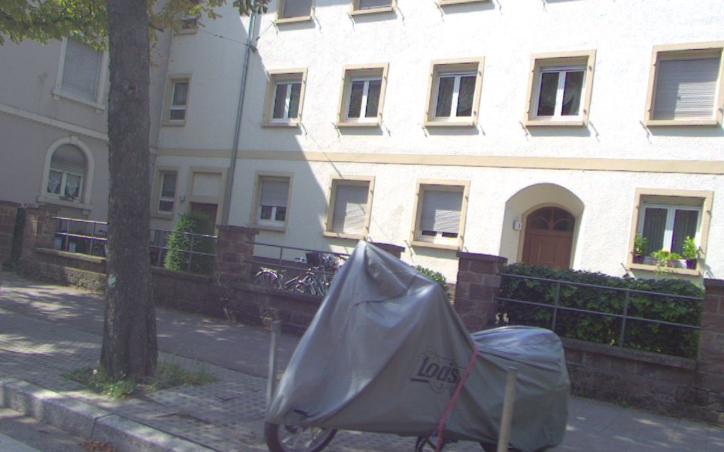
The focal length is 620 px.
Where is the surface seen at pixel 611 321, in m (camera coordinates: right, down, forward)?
(3.34, 1.23, 8.20)

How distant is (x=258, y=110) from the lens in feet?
63.1

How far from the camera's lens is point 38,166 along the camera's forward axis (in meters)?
17.9

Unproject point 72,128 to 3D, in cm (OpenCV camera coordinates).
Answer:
(-852, -273, 1866)

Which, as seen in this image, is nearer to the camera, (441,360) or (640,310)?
(441,360)

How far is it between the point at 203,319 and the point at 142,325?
4896 millimetres

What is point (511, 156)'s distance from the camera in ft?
48.6

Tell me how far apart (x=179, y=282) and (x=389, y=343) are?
8356 mm

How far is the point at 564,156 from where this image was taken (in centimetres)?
1417

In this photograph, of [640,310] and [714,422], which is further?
[640,310]

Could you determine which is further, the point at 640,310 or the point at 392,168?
the point at 392,168

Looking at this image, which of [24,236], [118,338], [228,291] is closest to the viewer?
[118,338]

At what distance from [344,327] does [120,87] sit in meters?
3.47

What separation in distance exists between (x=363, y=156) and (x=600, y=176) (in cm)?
620

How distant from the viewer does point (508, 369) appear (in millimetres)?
4238

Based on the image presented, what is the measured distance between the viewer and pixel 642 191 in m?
13.2

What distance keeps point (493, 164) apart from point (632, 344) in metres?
7.62

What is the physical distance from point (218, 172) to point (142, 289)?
14.2 metres

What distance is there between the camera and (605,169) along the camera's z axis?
1366cm

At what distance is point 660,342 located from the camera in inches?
309

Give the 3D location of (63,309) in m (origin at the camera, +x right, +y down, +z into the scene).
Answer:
(-4.78, 1.29, 10.01)

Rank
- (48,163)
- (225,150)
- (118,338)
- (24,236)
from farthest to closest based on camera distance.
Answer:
(225,150), (48,163), (24,236), (118,338)

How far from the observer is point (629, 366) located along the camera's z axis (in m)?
7.48
